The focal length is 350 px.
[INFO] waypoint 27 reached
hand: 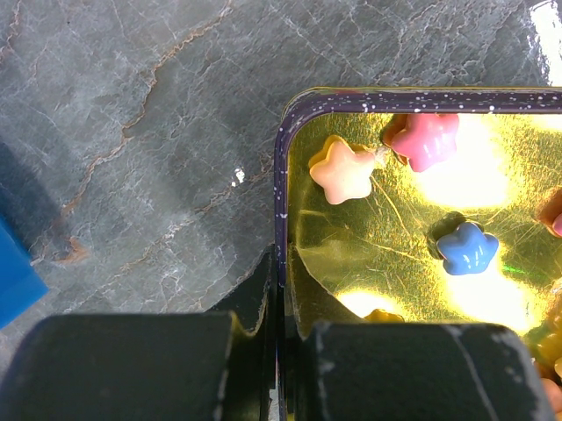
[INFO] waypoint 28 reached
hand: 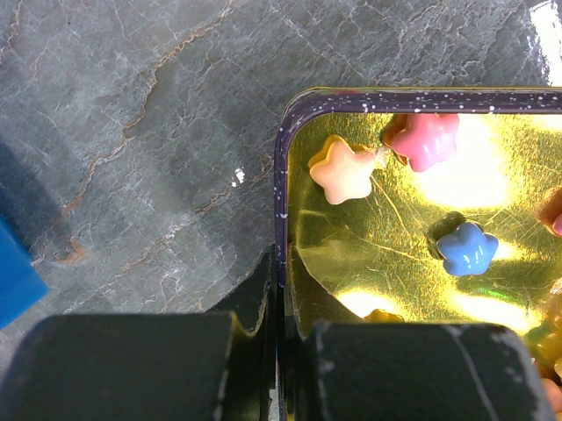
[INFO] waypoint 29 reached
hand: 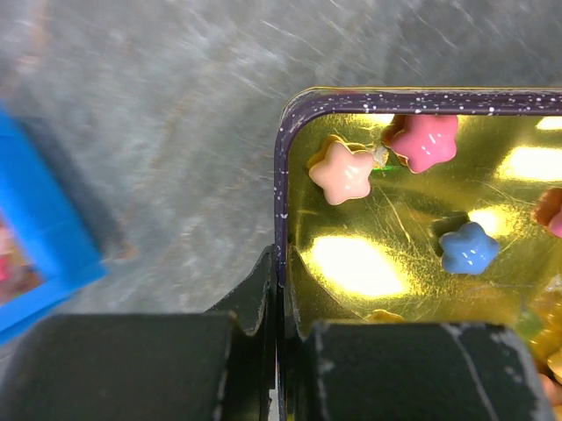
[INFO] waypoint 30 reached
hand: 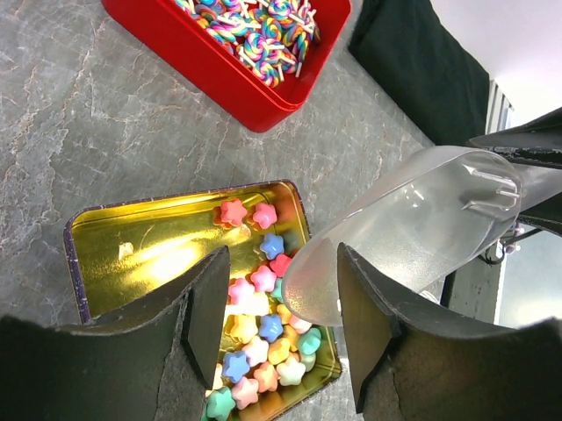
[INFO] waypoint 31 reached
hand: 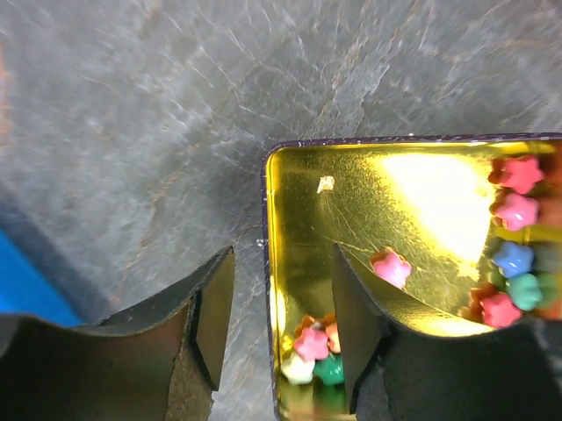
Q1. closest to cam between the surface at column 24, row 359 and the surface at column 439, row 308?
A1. the surface at column 24, row 359

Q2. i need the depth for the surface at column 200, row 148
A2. about 9.0 inches

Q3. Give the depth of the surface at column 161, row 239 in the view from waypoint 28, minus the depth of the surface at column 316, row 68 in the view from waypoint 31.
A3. -1.9 inches

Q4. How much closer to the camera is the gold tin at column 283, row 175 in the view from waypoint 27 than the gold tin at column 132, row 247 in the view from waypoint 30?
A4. 5.8 inches

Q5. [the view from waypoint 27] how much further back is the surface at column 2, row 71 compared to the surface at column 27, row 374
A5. about 4.6 inches

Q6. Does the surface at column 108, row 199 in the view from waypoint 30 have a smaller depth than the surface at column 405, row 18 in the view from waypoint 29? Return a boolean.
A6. false

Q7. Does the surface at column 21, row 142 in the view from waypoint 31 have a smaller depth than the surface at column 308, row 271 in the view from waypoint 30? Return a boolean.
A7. false

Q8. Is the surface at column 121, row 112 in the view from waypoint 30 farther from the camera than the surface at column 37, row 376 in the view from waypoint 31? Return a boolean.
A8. true

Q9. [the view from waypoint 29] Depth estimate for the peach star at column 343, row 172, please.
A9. about 5.2 inches

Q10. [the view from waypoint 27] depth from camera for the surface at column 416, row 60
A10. about 5.7 inches

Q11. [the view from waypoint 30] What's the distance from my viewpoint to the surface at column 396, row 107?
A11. about 19.4 inches

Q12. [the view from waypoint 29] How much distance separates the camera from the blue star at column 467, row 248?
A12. about 5.6 inches

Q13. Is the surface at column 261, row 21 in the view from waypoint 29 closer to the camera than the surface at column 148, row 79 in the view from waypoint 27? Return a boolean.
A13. false

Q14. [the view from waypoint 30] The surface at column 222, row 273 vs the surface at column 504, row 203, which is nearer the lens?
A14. the surface at column 222, row 273

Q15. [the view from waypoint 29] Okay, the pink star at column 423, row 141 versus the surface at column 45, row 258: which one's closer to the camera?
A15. the pink star at column 423, row 141

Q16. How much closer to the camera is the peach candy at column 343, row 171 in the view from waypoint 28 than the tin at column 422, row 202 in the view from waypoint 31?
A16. 3.7 inches

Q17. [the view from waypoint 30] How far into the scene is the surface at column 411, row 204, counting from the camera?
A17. about 6.5 inches

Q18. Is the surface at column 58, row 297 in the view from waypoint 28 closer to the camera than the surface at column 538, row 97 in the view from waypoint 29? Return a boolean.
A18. false

